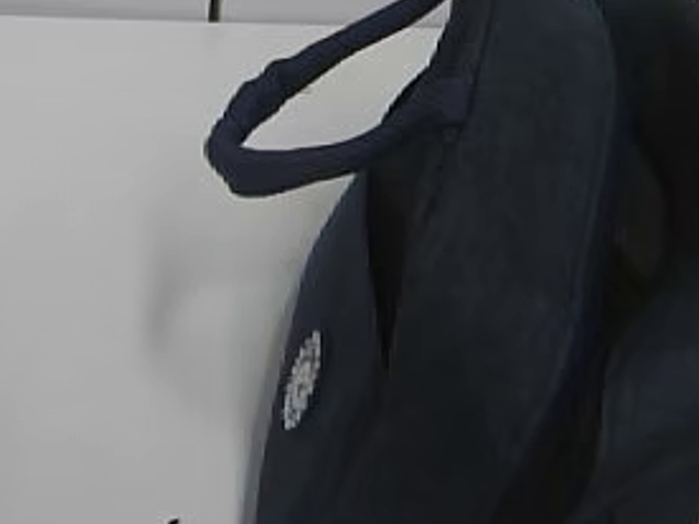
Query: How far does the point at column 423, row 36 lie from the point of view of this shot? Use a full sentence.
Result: The camera's distance to the point at column 423, row 36 comes out to 76.3 cm.
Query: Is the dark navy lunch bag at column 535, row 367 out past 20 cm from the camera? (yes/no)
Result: Yes.
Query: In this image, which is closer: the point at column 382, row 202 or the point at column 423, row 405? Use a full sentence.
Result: Of the point at column 382, row 202 and the point at column 423, row 405, nearest the camera position is the point at column 423, row 405.
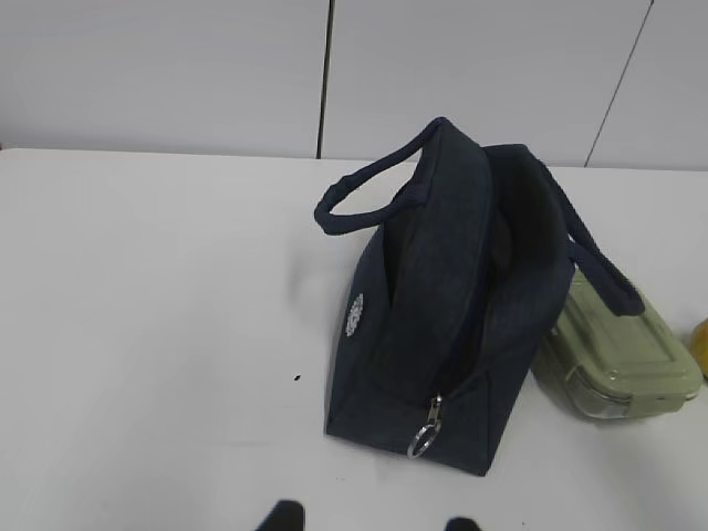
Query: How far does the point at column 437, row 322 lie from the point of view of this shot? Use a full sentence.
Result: The camera's distance to the point at column 437, row 322 comes out to 32.2 cm.
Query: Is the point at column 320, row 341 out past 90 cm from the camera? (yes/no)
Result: No.
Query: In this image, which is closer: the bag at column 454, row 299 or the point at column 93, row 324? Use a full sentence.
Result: Of the bag at column 454, row 299 and the point at column 93, row 324, nearest the camera position is the bag at column 454, row 299.
